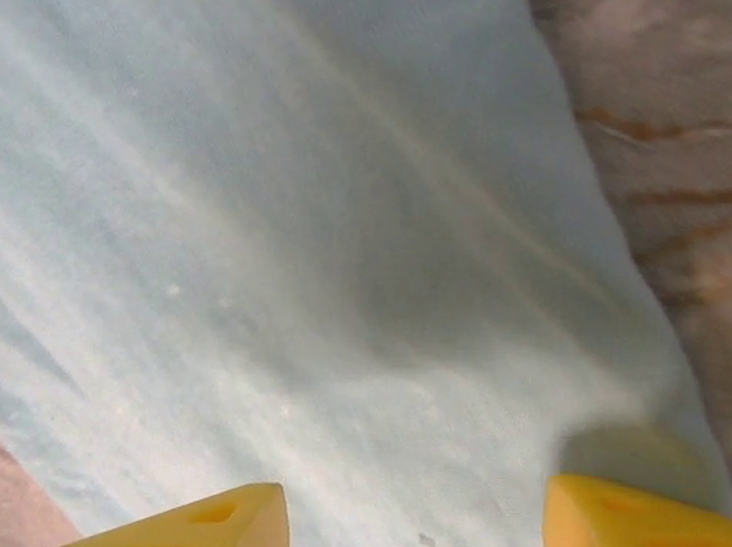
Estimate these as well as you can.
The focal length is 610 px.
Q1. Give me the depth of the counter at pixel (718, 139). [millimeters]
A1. It's about 61 millimeters away.

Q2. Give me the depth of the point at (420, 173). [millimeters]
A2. It's about 80 millimeters away.

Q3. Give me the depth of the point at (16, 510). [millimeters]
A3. It's about 277 millimeters away.

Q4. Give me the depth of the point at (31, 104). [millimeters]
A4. It's about 117 millimeters away.

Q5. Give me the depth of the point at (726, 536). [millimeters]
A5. It's about 67 millimeters away.

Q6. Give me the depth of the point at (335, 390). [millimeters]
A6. It's about 115 millimeters away.

